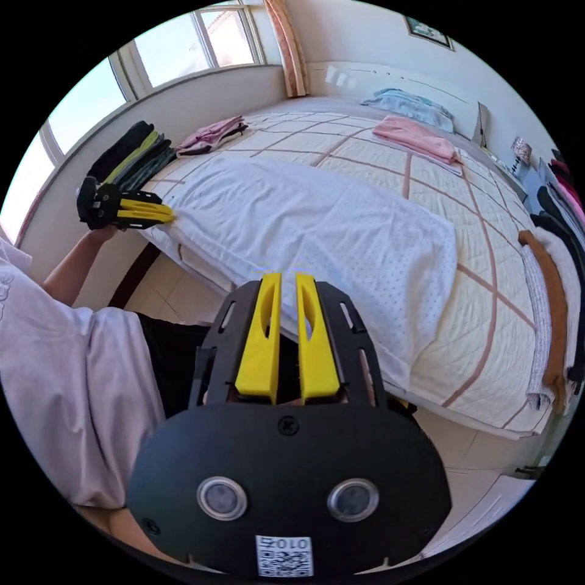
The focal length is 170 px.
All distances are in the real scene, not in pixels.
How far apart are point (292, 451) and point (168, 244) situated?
48.4 centimetres

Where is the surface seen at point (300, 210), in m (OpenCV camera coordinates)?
(0.012, -0.131, 0.234)

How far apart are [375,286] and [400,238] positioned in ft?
0.257

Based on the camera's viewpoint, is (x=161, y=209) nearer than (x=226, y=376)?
No

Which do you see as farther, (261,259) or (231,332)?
(261,259)

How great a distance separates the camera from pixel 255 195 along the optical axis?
0.265m

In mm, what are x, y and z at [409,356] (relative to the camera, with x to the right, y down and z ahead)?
(142, 70, 170)

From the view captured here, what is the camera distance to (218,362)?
2.62 inches

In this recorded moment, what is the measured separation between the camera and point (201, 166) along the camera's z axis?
1.291 feet

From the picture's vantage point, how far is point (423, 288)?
16.9 centimetres

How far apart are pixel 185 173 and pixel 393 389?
2.455ft

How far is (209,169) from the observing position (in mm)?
364

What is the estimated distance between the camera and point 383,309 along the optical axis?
16.6 cm

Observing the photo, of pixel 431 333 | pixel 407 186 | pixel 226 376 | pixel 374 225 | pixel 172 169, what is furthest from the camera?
pixel 172 169

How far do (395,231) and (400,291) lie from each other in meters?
0.083

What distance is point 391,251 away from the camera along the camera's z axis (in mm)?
180

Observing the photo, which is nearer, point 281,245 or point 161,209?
point 281,245

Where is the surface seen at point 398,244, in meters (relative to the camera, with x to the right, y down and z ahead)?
(0.131, -0.067, 0.181)

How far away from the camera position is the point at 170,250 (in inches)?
14.46

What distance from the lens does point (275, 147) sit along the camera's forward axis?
365mm

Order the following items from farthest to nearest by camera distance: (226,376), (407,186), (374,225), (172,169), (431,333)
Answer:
(172,169) > (407,186) > (374,225) > (431,333) > (226,376)

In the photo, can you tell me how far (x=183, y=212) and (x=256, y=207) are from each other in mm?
176

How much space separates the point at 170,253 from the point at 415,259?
1.727 ft
